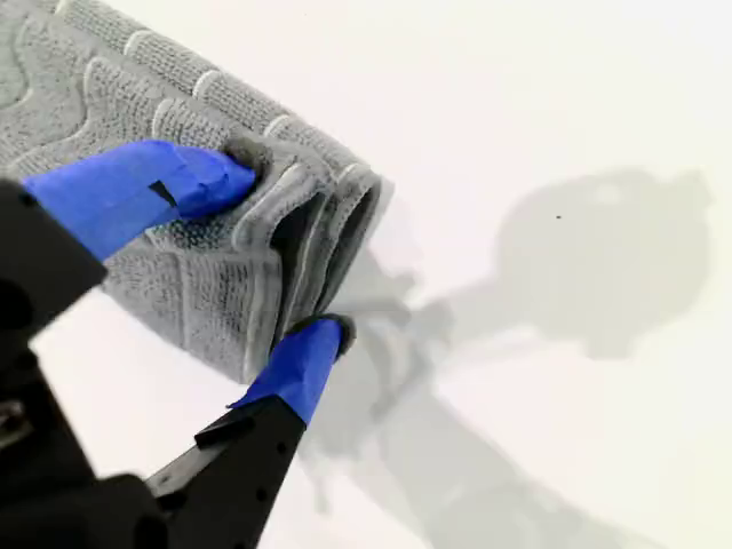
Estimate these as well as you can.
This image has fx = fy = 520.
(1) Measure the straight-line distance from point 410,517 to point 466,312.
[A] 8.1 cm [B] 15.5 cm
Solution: A
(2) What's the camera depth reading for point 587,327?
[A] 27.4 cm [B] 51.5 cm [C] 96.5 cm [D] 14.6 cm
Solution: D
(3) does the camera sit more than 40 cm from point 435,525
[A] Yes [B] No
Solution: B
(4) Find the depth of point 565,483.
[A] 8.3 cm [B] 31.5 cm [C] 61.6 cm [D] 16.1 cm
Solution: D
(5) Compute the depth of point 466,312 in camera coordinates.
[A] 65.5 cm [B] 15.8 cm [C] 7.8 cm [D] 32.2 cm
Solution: B
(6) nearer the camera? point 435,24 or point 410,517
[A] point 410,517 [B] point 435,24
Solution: B
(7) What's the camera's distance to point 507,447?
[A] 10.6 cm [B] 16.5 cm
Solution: B
